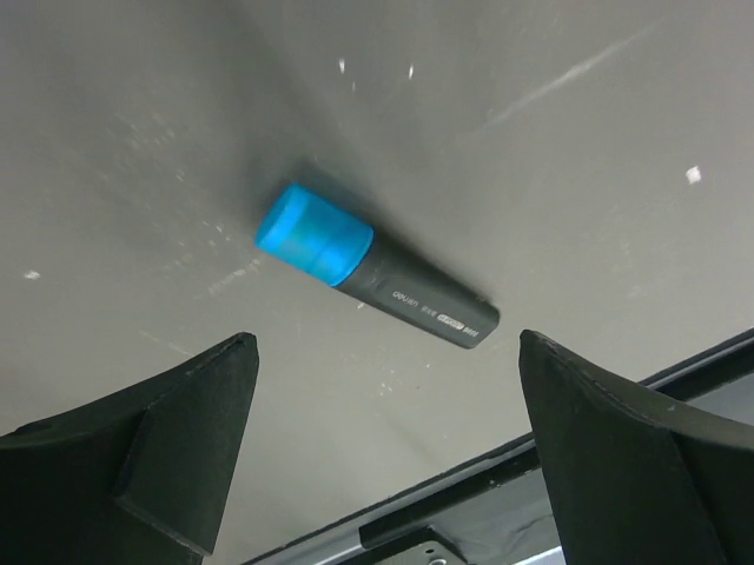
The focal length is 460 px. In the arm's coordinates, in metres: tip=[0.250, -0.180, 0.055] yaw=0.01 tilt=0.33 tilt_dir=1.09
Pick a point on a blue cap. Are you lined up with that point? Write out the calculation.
Blue cap: at (308, 232)
Where the gripper would land: (375, 297)
Gap right in the picture ≈ -0.022 m
Gap up in the picture ≈ 0.029 m
Picture right, in the arm's axes = (cos(yaw), sin(yaw)) = (cos(0.01), sin(0.01)) = (1.000, 0.010)
Picture up, in the arm's axes = (-sin(yaw), cos(yaw)) = (-0.010, 1.000)
Move = gap right × picture right + gap up × picture up = -0.022 × (1.000, 0.010) + 0.029 × (-0.010, 1.000) = (-0.022, 0.029) m
New position = tip + move = (0.250, -0.180) + (-0.022, 0.029) = (0.228, -0.151) m
Length of the move = √((-0.022)² + 0.029²) = 0.036 m
Lined up (within 0.02 m)? 0.036 ≥ 0.02, so no
